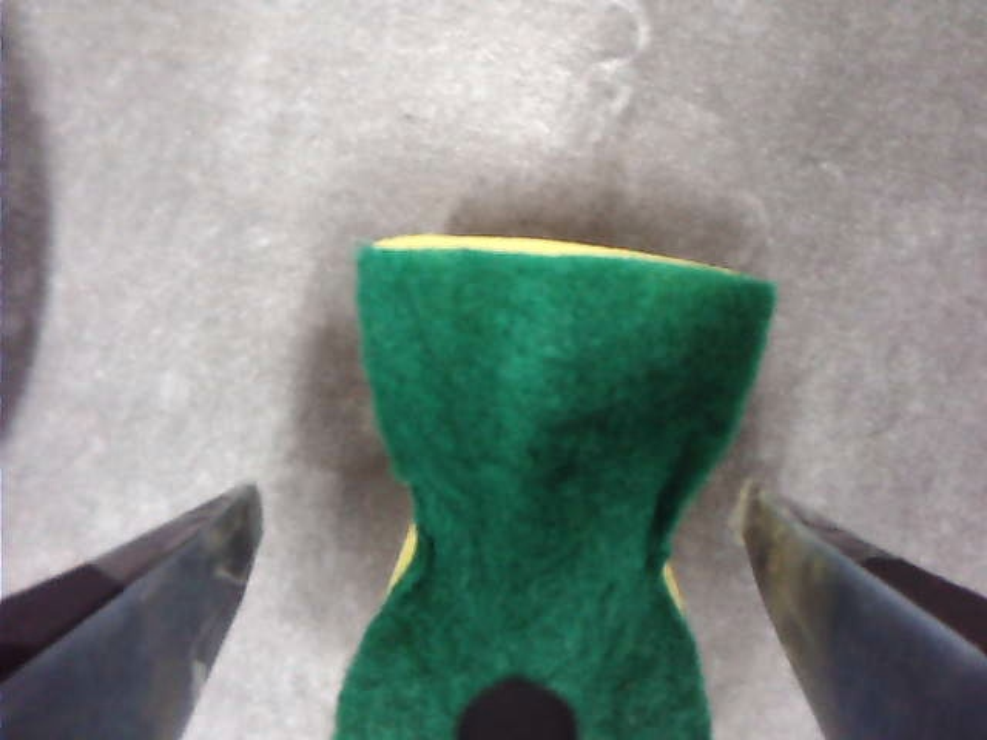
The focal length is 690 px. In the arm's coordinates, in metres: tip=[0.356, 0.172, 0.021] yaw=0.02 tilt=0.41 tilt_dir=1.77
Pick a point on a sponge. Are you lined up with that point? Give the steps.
Sponge: at (560, 386)
Going straight down, the gripper lands at: (505, 502)
Offset right in the image ≈ 0.010 m
Offset up in the image ≈ 0.023 m
Image right, in the arm's axes = (cos(yaw), sin(yaw)) = (cos(0.02), sin(0.02)) = (1.000, 0.020)
Image up, in the arm's axes = (-sin(yaw), cos(yaw)) = (-0.020, 1.000)
Move = offset right · image right + offset up · image up = 0.010 · (1.000, 0.020) + 0.023 · (-0.020, 1.000) = (0.010, 0.023) m
Target = tip + move = (0.356, 0.172) + (0.010, 0.023) = (0.366, 0.195) m
Length of the move = √(0.010² + 0.023²) = 0.025 m
Lined up (within 0.02 m)? 0.025 ≥ 0.02, so no
